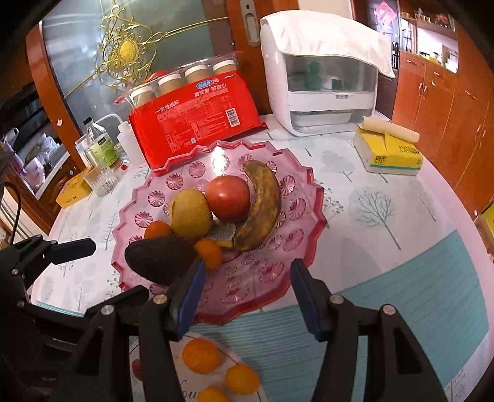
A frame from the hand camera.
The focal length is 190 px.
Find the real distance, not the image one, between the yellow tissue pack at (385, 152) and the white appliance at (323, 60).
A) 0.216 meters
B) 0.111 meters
A
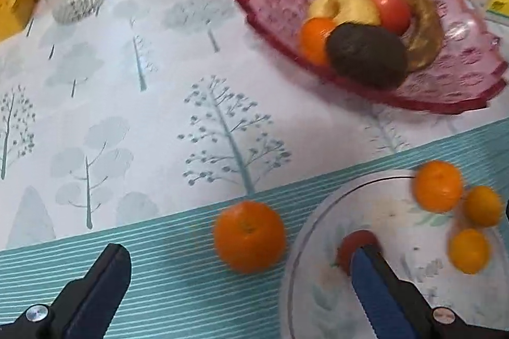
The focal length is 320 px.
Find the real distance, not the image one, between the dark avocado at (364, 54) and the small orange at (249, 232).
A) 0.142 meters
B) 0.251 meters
A
